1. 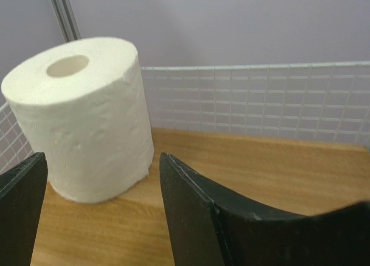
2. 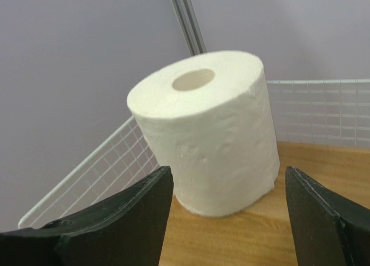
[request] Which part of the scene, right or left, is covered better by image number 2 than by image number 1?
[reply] left
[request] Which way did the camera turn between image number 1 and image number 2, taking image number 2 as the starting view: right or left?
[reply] right
